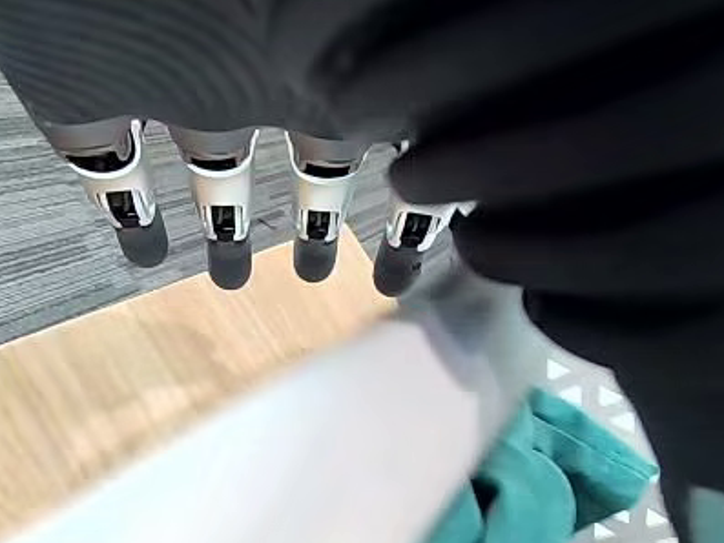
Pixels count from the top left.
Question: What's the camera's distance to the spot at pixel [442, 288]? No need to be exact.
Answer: About 0.13 m.

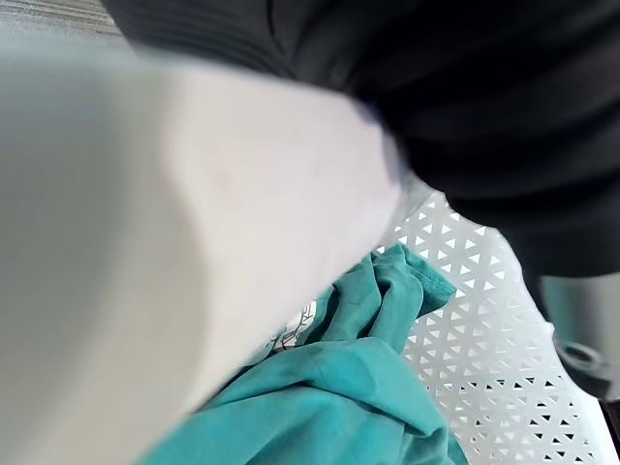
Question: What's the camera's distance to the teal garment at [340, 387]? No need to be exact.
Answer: About 0.12 m.

